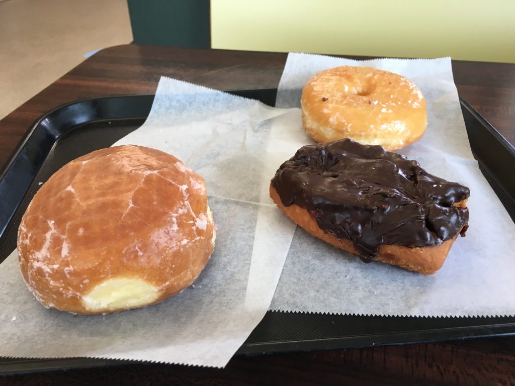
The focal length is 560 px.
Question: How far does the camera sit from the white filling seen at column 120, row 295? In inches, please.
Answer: It's 10.5 inches away.

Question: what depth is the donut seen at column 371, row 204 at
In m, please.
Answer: Looks like 0.287 meters.

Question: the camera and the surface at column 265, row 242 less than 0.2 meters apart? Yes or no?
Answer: no

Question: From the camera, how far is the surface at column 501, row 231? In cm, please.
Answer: Depth: 31.0 centimeters.

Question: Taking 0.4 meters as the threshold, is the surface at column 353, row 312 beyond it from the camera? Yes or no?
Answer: no

